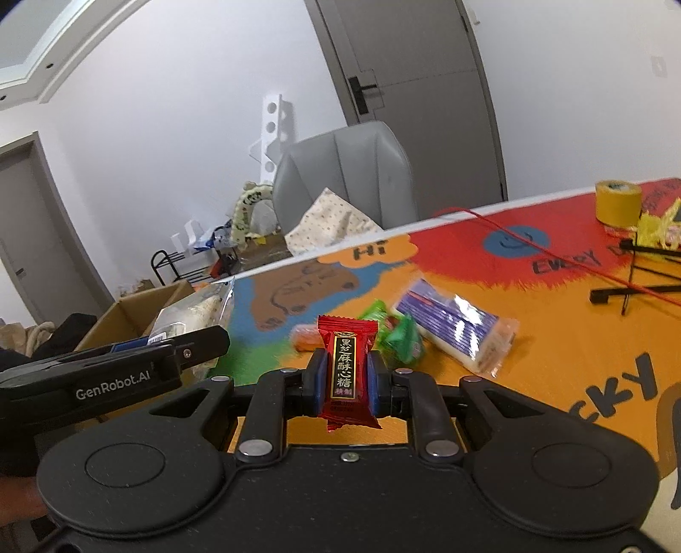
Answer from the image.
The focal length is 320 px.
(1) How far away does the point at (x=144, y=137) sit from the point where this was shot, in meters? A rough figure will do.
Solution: 1.74
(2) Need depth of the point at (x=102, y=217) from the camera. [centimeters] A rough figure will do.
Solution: 206
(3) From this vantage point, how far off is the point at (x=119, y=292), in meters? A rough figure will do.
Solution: 2.32
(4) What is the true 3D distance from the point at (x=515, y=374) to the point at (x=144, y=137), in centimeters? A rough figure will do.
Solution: 244
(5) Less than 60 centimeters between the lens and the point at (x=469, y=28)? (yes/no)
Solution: no
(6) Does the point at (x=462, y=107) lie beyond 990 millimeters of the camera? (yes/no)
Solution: yes
